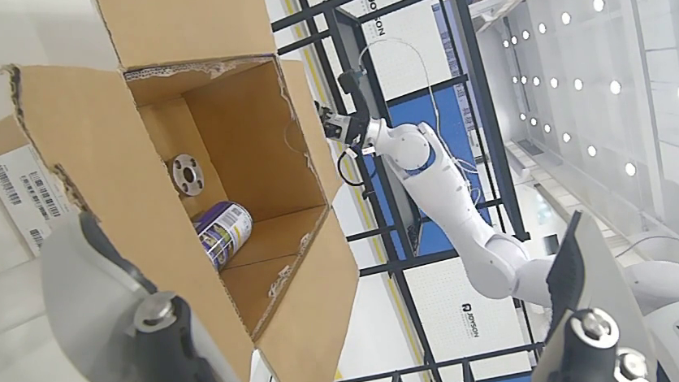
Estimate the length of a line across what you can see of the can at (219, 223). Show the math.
Actual size ≈ 6.3 cm
Edges: (209, 209), (238, 249)
Size in pixels = √((238 − 209)² + (249 − 209)²) = 49 px
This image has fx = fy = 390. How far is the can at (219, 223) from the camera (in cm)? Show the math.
Depth = focal length × actual size ÷ size in pixels = 390 × 6.3 ÷ 49 = 50.1 cm
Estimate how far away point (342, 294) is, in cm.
52.9
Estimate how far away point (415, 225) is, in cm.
133.8
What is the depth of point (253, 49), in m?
0.458
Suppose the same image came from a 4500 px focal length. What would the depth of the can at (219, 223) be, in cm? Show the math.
Depth = focal length × actual size ÷ size in pixels = 4500 × 6.3 ÷ 49 = 578.6 cm
